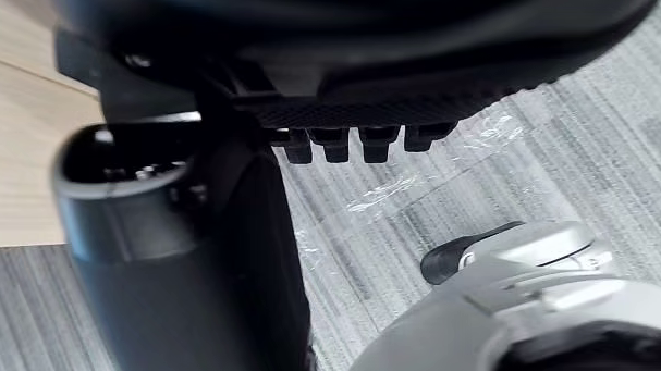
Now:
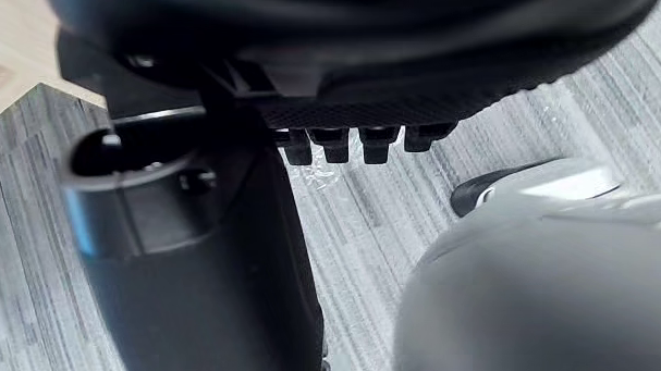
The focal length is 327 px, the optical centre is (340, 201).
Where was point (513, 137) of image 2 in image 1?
[487, 208]
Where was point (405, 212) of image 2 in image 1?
[392, 284]
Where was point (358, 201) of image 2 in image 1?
[347, 275]
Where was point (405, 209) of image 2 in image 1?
[392, 281]
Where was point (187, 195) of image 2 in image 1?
on the gripper
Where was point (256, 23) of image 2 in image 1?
on the gripper
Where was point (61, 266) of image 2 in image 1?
[80, 345]
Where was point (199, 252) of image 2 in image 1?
on the gripper
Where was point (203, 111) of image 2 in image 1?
on the gripper
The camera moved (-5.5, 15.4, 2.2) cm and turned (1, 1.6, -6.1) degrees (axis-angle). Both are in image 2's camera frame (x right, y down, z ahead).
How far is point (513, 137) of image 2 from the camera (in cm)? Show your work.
Match in image 1: (487, 208)
Lens distortion: small
Corrected for the turn = (487, 208) rotated by (-1, -1.6, 6.1) degrees = (474, 229)
Disparity in y = 229 - 137 = 92 px
Pixels from centre = 229 - 201 = 28 px
Depth = (focal length * move down - pixels from centre * move ahead) / disparity = (327 * 15.4 - 28 * 2.2) / 92 = (5035.8 - 61.6) / 92 = 4974.2 / 92 = 54.1 cm
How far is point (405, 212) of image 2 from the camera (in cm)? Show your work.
Match in image 1: (392, 284)
Lens distortion: small
Corrected for the turn = (392, 284) rotated by (-1, -1.6, 6.1) degrees = (374, 294)
Disparity in y = 294 - 212 = 82 px
Pixels from centre = 294 - 201 = 93 px
Depth = (focal length * move down - pixels from centre * move ahead) / disparity = (327 * 15.4 - 93 * 2.2) / 82 = (5035.8 - 204.6) / 82 = 4831.2 / 82 = 58.9 cm
